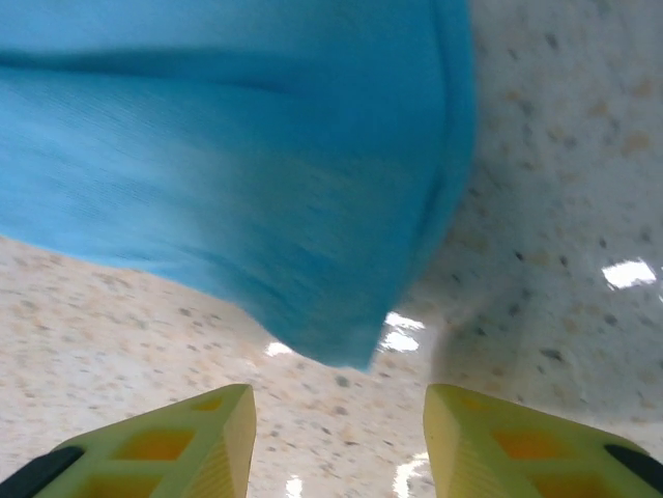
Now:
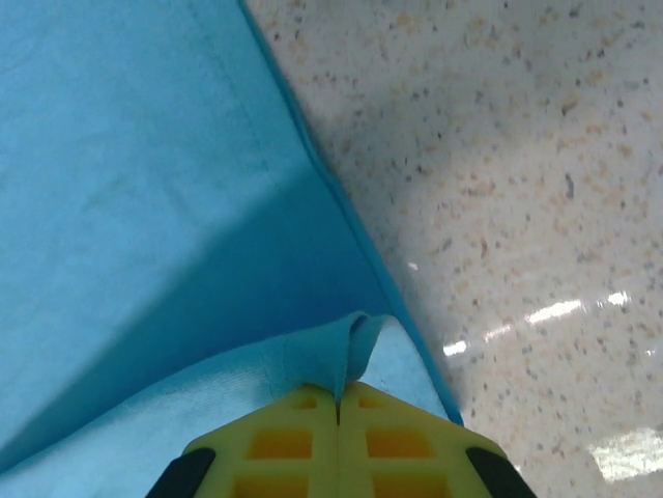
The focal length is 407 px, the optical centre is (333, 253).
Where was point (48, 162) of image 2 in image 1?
out of view
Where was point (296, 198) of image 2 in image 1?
out of view
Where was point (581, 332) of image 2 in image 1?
out of view
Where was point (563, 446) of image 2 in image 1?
out of view
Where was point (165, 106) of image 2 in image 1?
out of view
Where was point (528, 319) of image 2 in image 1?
out of view
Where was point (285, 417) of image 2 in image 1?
on the gripper
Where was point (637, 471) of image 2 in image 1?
out of view
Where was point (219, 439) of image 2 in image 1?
on the gripper
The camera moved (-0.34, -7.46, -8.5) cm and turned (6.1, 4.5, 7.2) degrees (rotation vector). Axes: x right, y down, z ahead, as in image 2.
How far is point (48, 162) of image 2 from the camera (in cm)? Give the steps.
Same point in image 1: out of view, so can't triangulate
Depth ~ 15.7 cm
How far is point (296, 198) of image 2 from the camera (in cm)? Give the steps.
Same point in image 1: out of view, so can't triangulate
Depth ~ 14.5 cm
